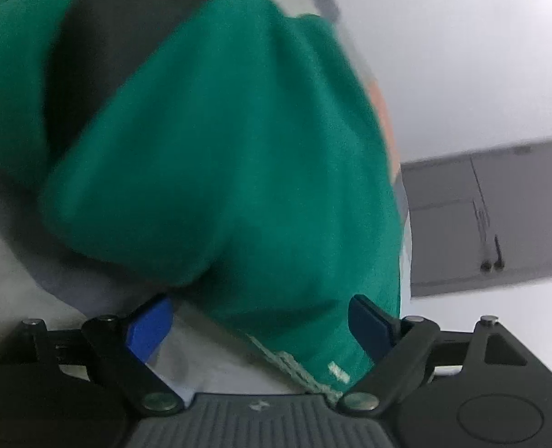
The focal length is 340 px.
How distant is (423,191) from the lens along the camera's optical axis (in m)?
1.869

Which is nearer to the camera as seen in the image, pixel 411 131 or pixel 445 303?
pixel 445 303

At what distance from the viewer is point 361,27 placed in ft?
4.991

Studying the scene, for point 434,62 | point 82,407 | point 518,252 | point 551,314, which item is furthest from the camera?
point 434,62

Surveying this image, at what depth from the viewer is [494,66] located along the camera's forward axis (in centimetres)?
145.4

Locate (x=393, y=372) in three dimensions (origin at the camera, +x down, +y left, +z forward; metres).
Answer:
(0.035, -0.028, 0.072)

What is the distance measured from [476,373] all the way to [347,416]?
0.033 metres

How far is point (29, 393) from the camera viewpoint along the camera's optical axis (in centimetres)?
5.1

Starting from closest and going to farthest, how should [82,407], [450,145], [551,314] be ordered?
[82,407] → [551,314] → [450,145]

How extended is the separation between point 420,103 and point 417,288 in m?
1.038

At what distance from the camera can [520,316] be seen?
1.126 m

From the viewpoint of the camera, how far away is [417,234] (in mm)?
1691

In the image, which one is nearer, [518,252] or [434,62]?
[518,252]

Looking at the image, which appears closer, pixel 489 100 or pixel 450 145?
pixel 489 100

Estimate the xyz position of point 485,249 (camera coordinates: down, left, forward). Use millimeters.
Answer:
(122, -1003, 1422)

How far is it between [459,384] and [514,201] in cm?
190.2

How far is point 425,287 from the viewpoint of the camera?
1.454 meters

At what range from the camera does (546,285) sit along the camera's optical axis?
113.7 cm

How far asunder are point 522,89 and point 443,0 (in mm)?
697

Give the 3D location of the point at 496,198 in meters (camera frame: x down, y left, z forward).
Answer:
(-0.137, -1.191, 1.582)

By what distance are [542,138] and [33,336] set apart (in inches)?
95.86

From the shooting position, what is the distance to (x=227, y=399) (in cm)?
6.2

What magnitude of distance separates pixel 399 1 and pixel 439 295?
1426 millimetres
